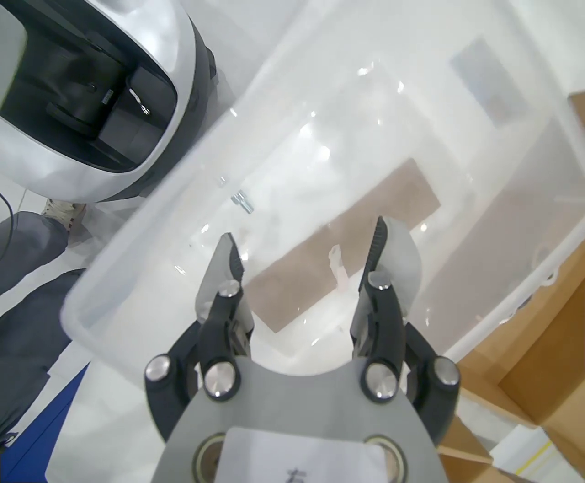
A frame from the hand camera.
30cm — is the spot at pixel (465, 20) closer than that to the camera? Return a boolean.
true
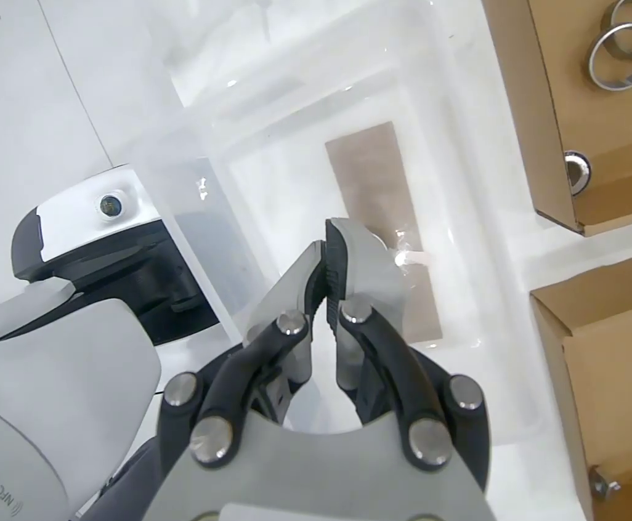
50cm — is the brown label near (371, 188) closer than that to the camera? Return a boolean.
true
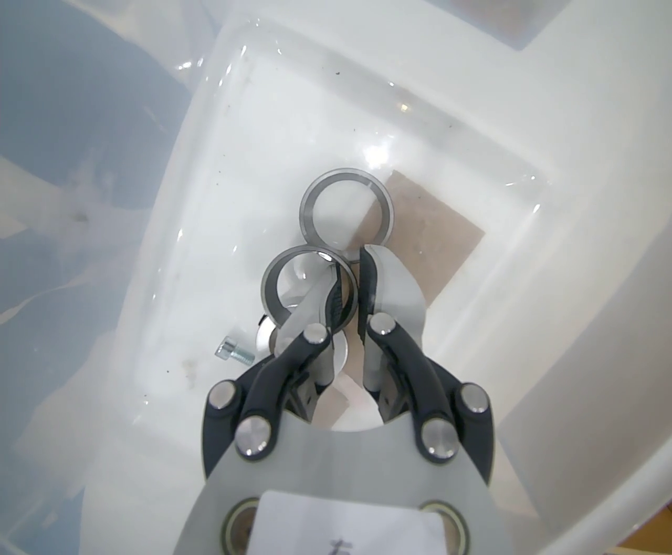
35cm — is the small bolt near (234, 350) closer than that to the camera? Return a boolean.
true
